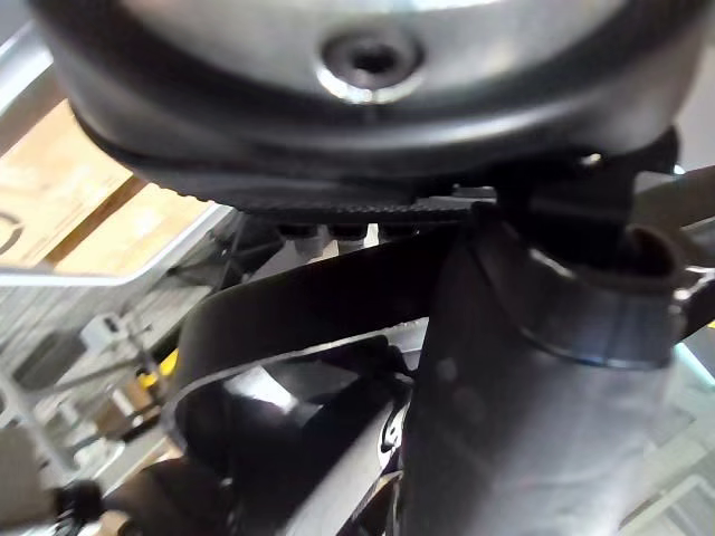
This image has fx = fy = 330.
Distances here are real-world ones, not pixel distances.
**Question:** Can you measure the spot at pixel (65,226) to the spot at pixel (435,355)? Use a full sentence.
**Answer:** From the spot at pixel (65,226) to the spot at pixel (435,355) it is 0.602m.

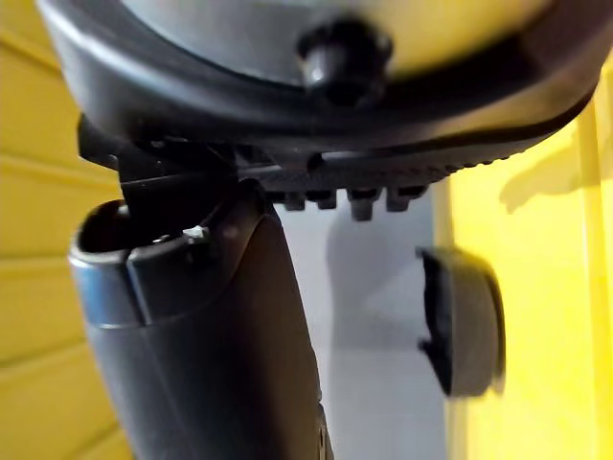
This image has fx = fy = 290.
**Question:** Can you measure the spot at pixel (194,438) to the spot at pixel (374,149)? Use a full sentence.
**Answer:** From the spot at pixel (194,438) to the spot at pixel (374,149) it is 0.075m.

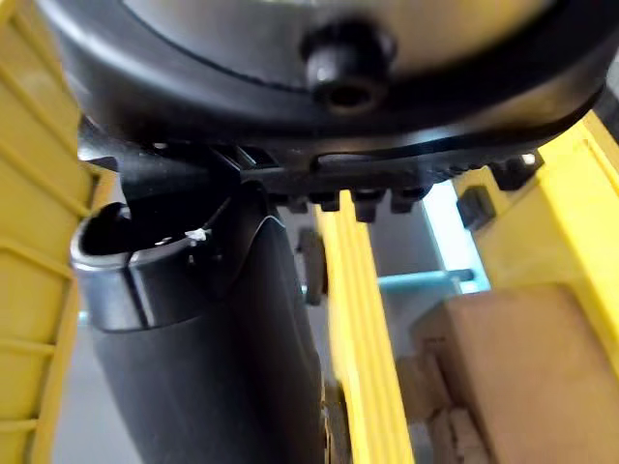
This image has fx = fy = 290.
**Question:** Can you measure the spot at pixel (294,402) to the spot at pixel (235,290)? Use a full sentence.
**Answer:** From the spot at pixel (294,402) to the spot at pixel (235,290) it is 0.036m.

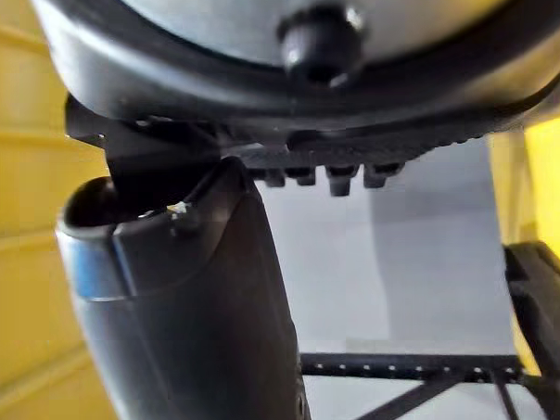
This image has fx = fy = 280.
**Question:** Can you measure the spot at pixel (216,358) to the spot at pixel (371,157)? Use a full sentence.
**Answer:** From the spot at pixel (216,358) to the spot at pixel (371,157) it is 0.067m.

